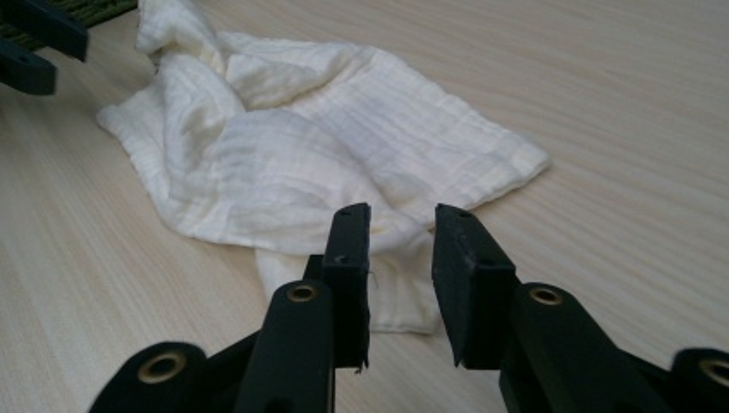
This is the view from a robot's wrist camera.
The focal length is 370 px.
### distance from camera to point (468, 332)?
roughly 73 millimeters

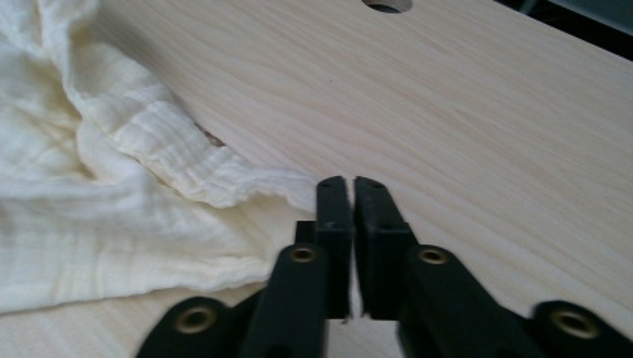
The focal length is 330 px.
### distance from camera to point (562, 251)?
roughly 166 millimeters

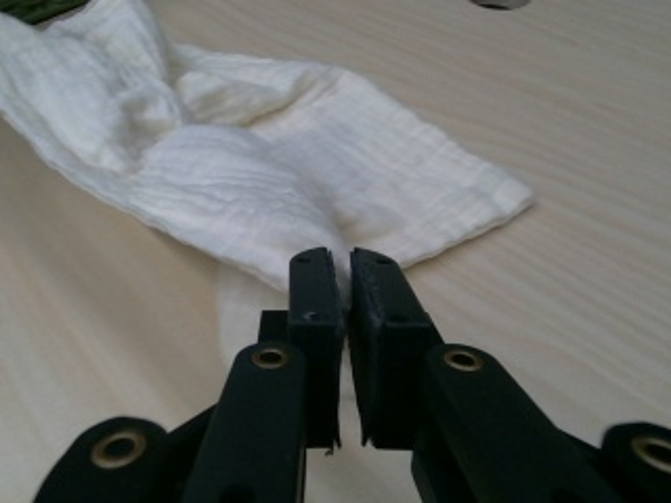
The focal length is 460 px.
### distance from camera to point (298, 260)?
roughly 97 millimeters

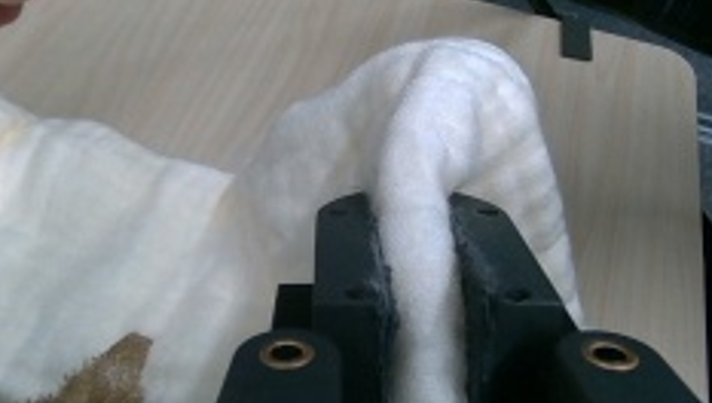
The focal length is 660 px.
### distance from camera to point (380, 19)?
roughly 460 millimeters

